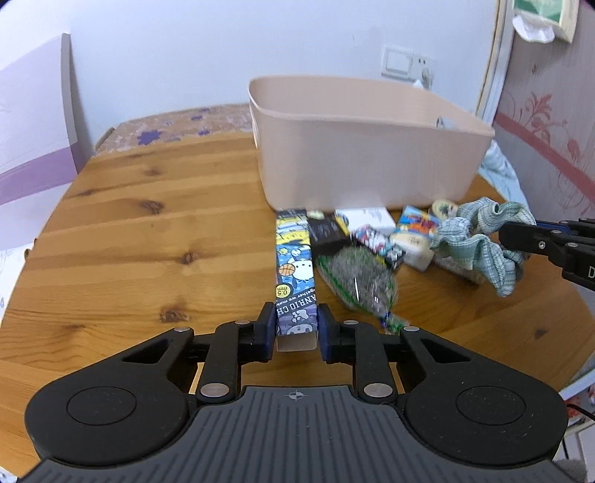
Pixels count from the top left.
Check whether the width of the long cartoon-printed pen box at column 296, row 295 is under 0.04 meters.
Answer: Yes.
